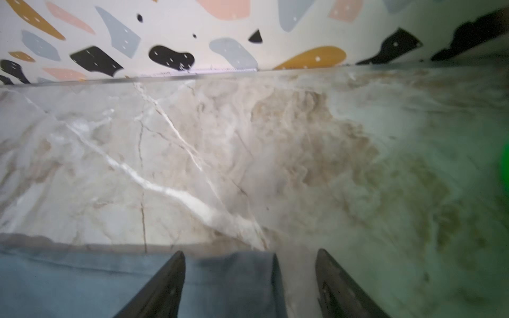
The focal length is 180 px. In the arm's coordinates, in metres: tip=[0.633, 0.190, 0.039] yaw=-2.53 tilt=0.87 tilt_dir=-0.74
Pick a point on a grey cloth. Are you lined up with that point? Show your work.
Grey cloth: pixel (53, 284)
Going straight down, the gripper lands at: (254, 256)
Error right in the image ≈ -0.145 m
Error up in the image ≈ -0.020 m
Image right, in the arm's axes = (cos(yaw), sin(yaw)) = (cos(-2.53), sin(-2.53)) = (-0.819, -0.574)
Image up, in the arm's axes = (-sin(yaw), cos(yaw)) = (0.574, -0.819)
Move = error right · image right + error up · image up = -0.145 · (-0.819, -0.574) + (-0.020) · (0.574, -0.819) = (0.107, 0.100) m
Goal = tip + move = (0.633, 0.190) + (0.107, 0.100) = (0.740, 0.290) m
Distance to move = √(0.107² + 0.100²) = 0.146 m
Lined up (within 0.02 m)? 0.146 ≥ 0.02, so no
